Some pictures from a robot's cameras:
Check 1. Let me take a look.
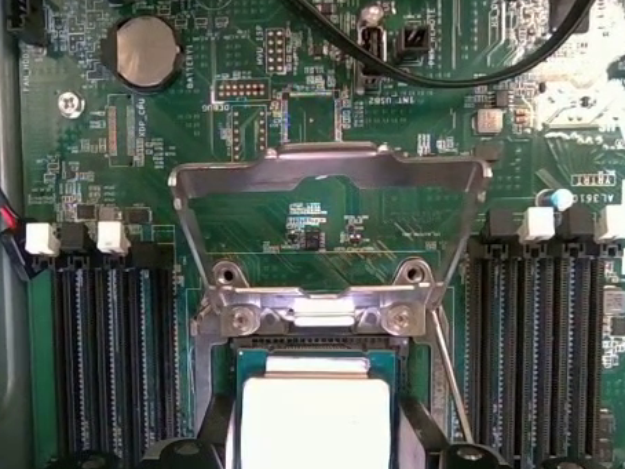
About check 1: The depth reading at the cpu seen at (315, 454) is 5 in.
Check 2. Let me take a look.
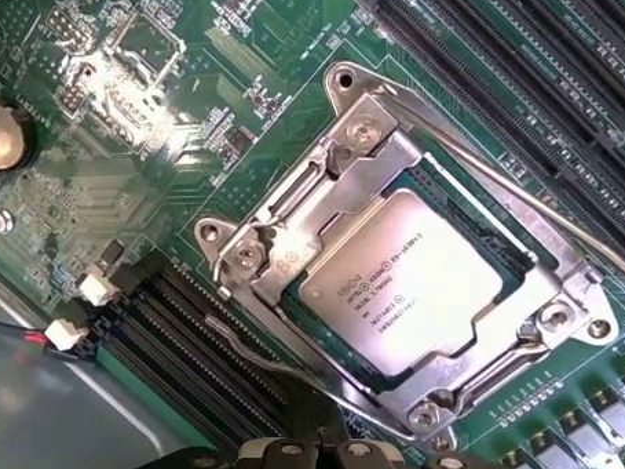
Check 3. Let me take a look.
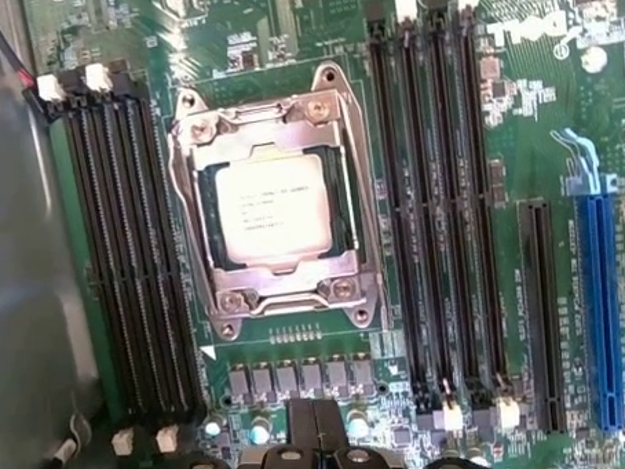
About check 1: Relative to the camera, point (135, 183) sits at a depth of 6 in.
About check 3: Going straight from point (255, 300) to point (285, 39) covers 4 in.
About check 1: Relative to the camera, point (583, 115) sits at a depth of 7 in.
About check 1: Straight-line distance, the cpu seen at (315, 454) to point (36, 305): 4 in.
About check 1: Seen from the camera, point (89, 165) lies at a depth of 6 in.
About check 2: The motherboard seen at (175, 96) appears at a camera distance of 6 in.
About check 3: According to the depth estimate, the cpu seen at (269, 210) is 8 in from the camera.
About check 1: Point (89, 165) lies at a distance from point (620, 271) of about 6 in.
